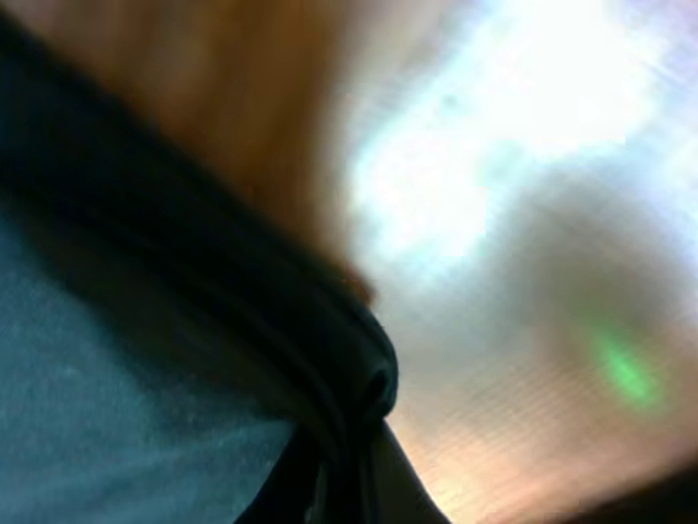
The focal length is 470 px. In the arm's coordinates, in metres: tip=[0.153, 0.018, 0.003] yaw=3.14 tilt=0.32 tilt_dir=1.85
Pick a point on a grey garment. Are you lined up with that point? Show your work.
Grey garment: at (60, 424)
Going straight down, the gripper lands at: (336, 380)
Offset right in the image: about -0.066 m
Offset up in the image: about -0.013 m
Image right, in the arm's axes = (cos(yaw), sin(yaw)) = (cos(3.14), sin(3.14)) = (-1.000, 0.002)
Image up, in the arm's axes = (-sin(yaw), cos(yaw)) = (-0.002, -1.000)
Move = offset right * image right + offset up * image up = -0.066 * (-1.000, 0.002) + (-0.013) * (-0.002, -1.000) = (0.066, 0.013) m
Goal = tip + move = (0.153, 0.018) + (0.066, 0.013) = (0.219, 0.031) m
Length of the move = sqrt(0.066^2 + 0.013^2) = 0.067 m
Lined up (within 0.02 m)? 0.067 >= 0.02, so no
